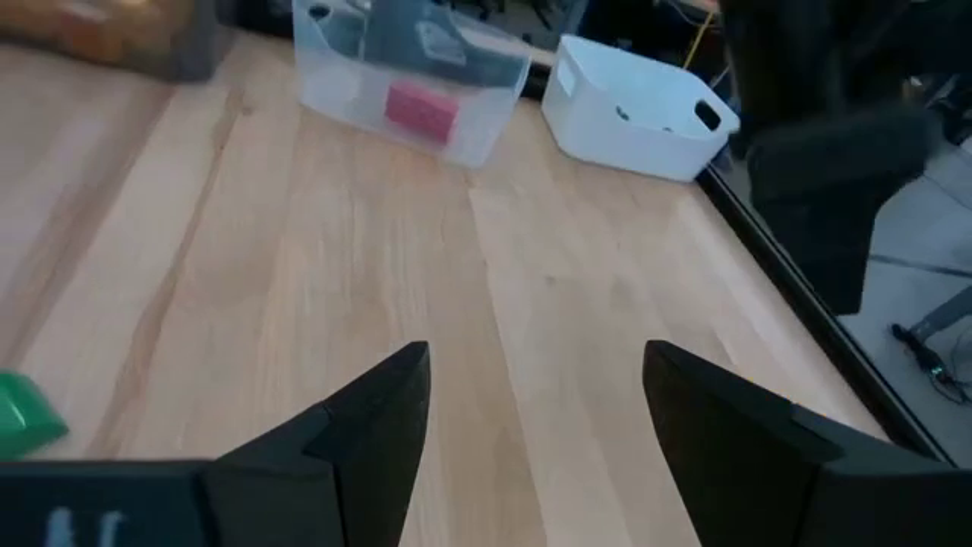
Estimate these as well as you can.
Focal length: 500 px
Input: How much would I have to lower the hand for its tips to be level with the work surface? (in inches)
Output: 5.4 inches
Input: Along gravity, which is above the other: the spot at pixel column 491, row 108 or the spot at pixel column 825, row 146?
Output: the spot at pixel column 825, row 146
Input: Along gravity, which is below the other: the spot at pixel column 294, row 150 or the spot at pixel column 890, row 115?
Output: the spot at pixel column 294, row 150
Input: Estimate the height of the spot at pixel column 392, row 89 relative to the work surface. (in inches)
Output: 1.7 inches
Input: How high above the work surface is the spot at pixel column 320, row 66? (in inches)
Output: 1.5 inches
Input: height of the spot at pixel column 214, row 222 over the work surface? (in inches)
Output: 0.0 inches
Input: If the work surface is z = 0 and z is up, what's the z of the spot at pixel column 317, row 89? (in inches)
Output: 0.8 inches
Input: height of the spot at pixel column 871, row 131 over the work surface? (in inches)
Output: 7.3 inches
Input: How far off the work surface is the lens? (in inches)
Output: 8.6 inches
